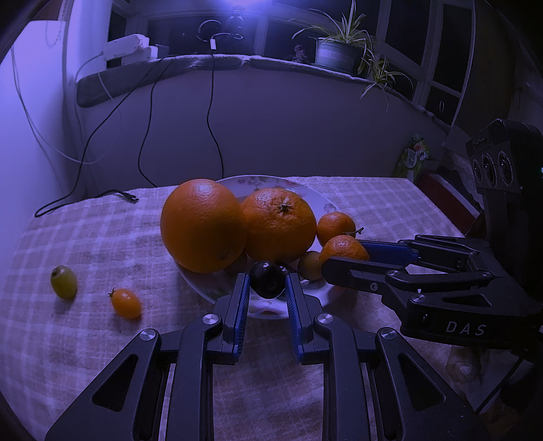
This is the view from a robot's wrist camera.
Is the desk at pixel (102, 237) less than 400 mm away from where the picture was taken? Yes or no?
yes
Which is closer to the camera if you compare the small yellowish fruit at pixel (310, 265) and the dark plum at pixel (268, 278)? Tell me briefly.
The closer one is the dark plum.
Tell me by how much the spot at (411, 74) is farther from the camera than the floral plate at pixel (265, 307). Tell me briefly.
About 1019 mm.
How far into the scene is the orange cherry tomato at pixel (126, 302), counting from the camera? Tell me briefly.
Roughly 135 mm.
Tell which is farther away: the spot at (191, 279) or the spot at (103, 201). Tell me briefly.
Probably the spot at (103, 201).
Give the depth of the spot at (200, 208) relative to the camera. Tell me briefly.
Depth: 127 mm.
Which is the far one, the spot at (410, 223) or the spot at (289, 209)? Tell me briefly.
My answer is the spot at (410, 223).
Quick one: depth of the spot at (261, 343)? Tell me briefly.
Maybe 148 mm.
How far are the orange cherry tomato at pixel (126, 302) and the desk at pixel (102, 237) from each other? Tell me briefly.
Somewhere around 113 mm.
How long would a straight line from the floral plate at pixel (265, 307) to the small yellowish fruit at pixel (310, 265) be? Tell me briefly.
Estimated: 52 mm.
